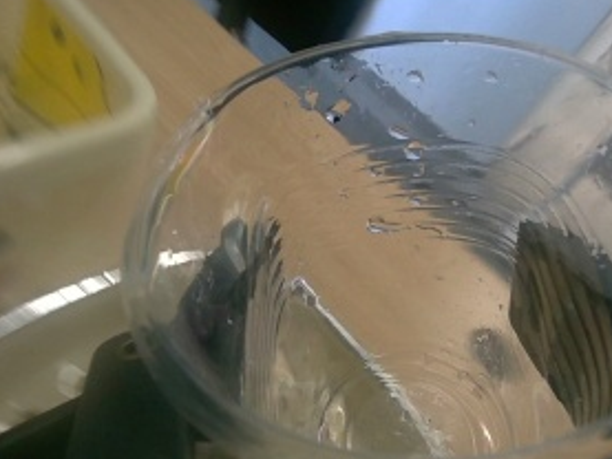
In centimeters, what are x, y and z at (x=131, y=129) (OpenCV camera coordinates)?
(-6.5, -3.8, 18.9)

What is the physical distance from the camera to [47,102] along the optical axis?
0.257 meters

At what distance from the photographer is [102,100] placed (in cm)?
22.5

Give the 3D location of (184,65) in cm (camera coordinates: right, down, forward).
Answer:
(-11.6, -16.0, 48.0)

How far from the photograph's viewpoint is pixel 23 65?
10.18 inches

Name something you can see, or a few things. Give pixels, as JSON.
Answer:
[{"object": "clear plastic cup", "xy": [436, 263]}]

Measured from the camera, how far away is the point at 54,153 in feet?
0.550

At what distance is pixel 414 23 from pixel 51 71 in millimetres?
1563

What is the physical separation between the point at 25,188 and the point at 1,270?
46mm

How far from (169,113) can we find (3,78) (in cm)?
16.0

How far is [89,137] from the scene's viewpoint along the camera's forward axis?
175mm

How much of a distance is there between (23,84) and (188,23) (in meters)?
0.316

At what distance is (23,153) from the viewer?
162 millimetres

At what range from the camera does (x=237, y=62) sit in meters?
0.521

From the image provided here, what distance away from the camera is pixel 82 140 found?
0.570 ft
